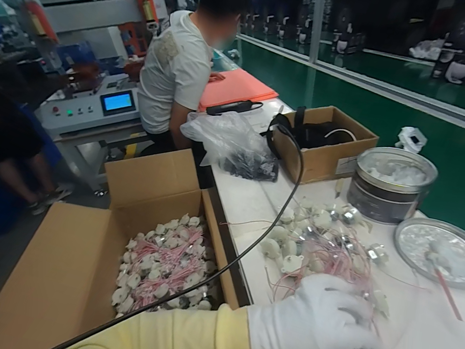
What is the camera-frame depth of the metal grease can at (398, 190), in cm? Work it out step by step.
Opposite edges: (356, 158), (435, 180)
Actual size across the line of sight ≈ 16.5 cm
Apparent size = sqrt((435 - 356)^2 + (180 - 158)^2) = 82 px
Focal length ≈ 220 px
Distance from the camera = focal length * actual size / apparent size = 220 * 16.5 / 82 = 44.3 cm
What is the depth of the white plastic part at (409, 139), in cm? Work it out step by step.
Opposite edges: (398, 134), (426, 144)
Actual size across the line of sight ≈ 8.0 cm
Apparent size = sqrt((426 - 398)^2 + (144 - 134)^2) = 30 px
Distance from the camera = focal length * actual size / apparent size = 220 * 8.0 / 30 = 58.7 cm
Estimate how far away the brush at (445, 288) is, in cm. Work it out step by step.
Opposite edges: (427, 251), (462, 321)
Actual size across the line of sight ≈ 11.9 cm
Apparent size = sqrt((462 - 427)^2 + (321 - 251)^2) = 78 px
Distance from the camera = focal length * actual size / apparent size = 220 * 11.9 / 78 = 33.6 cm
